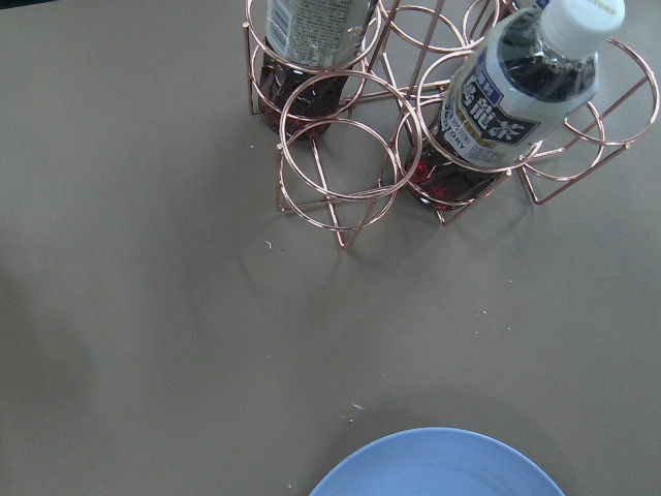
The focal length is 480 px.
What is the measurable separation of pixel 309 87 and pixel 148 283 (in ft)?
0.613

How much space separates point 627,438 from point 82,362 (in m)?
0.418

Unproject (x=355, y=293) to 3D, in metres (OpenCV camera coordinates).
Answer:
(0.020, 0.034, 0.380)

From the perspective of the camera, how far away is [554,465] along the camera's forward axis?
36.4 cm

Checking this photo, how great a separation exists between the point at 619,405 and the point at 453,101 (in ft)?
0.922

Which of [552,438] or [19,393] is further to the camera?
[552,438]

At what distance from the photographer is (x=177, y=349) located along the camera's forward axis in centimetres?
35.2

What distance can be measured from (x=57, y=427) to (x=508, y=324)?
343 mm

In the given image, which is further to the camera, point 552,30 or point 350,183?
point 350,183

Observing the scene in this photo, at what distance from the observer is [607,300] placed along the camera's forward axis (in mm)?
404

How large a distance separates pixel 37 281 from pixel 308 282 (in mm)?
199

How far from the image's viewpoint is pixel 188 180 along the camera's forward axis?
387mm

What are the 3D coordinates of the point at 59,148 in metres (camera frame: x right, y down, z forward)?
(-0.215, -0.081, 0.380)

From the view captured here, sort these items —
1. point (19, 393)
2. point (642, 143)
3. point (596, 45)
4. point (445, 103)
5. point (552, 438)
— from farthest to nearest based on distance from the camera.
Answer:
point (642, 143)
point (552, 438)
point (19, 393)
point (445, 103)
point (596, 45)

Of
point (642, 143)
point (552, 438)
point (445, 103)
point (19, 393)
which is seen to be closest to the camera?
point (445, 103)

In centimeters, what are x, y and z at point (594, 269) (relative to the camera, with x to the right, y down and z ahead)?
(22.5, 1.6, 41.0)

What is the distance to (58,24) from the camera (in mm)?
408

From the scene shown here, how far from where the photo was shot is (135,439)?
1.094ft

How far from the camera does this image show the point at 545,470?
36.3cm

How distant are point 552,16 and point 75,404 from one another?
0.368 m

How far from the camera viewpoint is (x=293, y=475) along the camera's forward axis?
0.341 metres

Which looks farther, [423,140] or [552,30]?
[423,140]

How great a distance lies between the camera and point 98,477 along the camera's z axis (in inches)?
12.78
